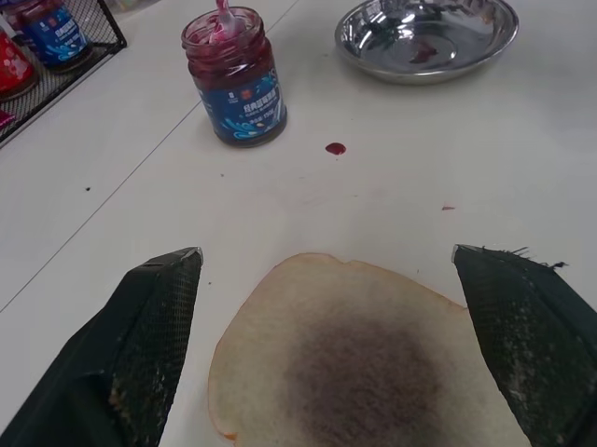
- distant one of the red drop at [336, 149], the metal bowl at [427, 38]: metal bowl
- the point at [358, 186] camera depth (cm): 23.4
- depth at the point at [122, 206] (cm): 26.4
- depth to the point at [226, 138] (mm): 273
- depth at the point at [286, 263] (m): 0.199
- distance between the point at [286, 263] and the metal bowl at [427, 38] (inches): 9.8
